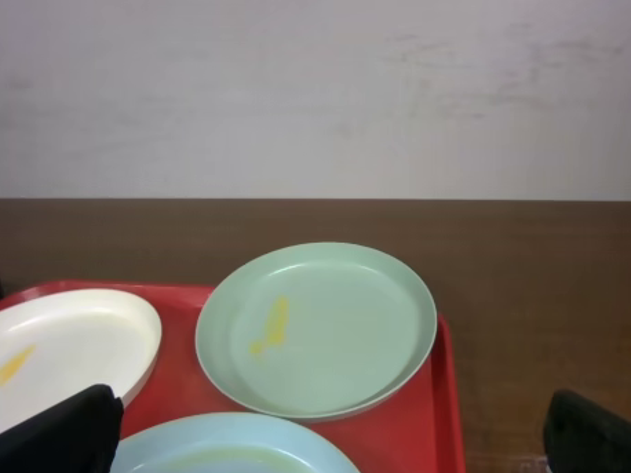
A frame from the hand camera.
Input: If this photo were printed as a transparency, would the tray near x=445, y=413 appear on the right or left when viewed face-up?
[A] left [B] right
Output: B
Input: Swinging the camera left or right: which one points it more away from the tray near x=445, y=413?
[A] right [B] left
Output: B
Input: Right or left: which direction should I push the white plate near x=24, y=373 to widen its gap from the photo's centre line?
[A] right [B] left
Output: B
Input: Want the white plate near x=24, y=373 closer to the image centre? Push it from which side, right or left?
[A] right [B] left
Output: B
